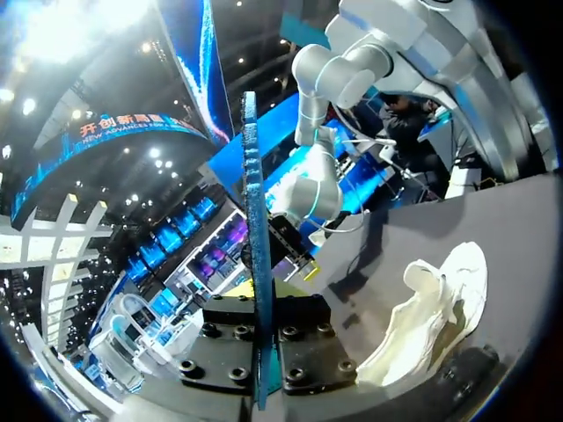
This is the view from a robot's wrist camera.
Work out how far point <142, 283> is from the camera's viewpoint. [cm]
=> Point <142, 283> sits 558.4 cm from the camera.
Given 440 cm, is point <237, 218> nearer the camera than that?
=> no
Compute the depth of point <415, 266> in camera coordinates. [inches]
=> From the viewpoint of this photo, point <415, 266> is 6.0 in away.
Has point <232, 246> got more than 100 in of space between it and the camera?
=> yes
